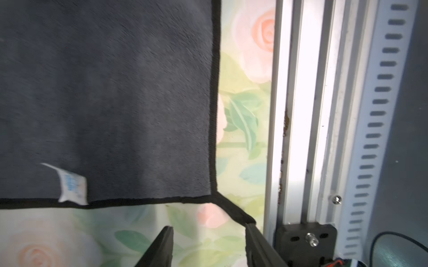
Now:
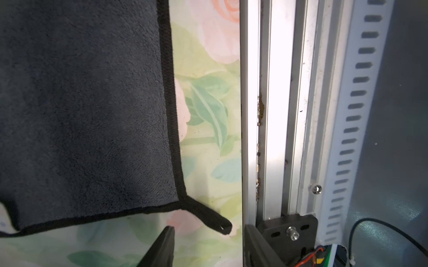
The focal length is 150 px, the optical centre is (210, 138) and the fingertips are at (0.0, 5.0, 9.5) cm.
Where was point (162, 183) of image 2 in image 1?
[200, 177]
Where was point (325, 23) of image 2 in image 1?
[346, 53]
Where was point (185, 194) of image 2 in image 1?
[216, 190]
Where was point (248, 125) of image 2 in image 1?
[274, 134]
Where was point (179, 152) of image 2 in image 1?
[215, 153]
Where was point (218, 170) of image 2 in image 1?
[246, 172]
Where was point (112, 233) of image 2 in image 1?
[152, 218]
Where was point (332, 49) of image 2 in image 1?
[352, 74]
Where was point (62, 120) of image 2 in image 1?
[132, 119]
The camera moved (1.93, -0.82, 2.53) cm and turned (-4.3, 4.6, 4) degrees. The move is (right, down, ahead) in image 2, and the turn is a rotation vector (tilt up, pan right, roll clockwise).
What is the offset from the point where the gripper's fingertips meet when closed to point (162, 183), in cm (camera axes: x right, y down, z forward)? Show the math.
Match in image 1: (200, 177)
Lens distortion: small
Without the rotation = (200, 177) rotated by (4.3, -4.6, -4) degrees = (190, 166)
Disparity in x = 190 − 162 = 28 px
Pixels from centre = 190 − 210 = -20 px
Depth = (focal length × move right − pixels from centre × move ahead) ÷ disparity = (150 × 1.93 − (-20) × 2.53) ÷ 28 = (289.5 − (-50.6)) ÷ 28 = 340.1 ÷ 28 = 12.1 cm
Right of the camera ≈ -3.9 cm
Down from the camera ≈ 3.4 cm
From the fingertips = (right, down, depth) − fingertips = (-3.9, 3.4, 12.1) − (0.0, 5.0, 9.5) = (-3.9, -1.6, 2.6) cm
Between the fingers? no
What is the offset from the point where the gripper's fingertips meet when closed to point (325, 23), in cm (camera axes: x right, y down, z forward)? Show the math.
Match in image 1: (346, 53)
Lens distortion: small
Without the rotation = (346, 53) rotated by (4.3, -4.6, -4) degrees = (325, 35)
Disparity in y = 35 − 23 = 12 px
Pixels from centre = 35 − 138 = -103 px
Depth = (focal length × move down − pixels from centre × move ahead) ÷ disparity = (150 × (-0.82) − (-103) × 2.53) ÷ 12 = (-123 − (-260.59)) ÷ 12 = 137.59 ÷ 12 = 11.5 cm
Right of the camera ≈ 8.8 cm
Down from the camera ≈ -8.4 cm
From the fingertips = (right, down, depth) − fingertips = (8.8, -8.4, 11.5) − (0.0, 5.0, 9.5) = (8.8, -13.4, 2.0) cm
Between the fingers? no
